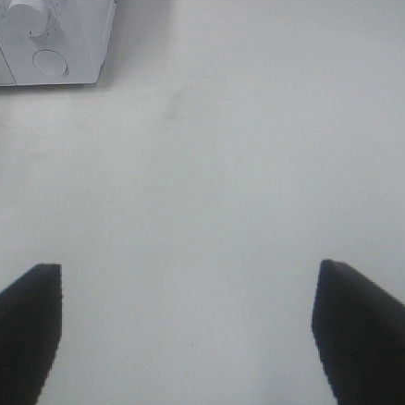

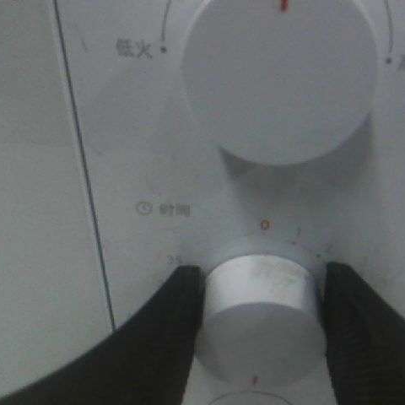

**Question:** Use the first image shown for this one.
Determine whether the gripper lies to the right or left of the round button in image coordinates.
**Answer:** Right

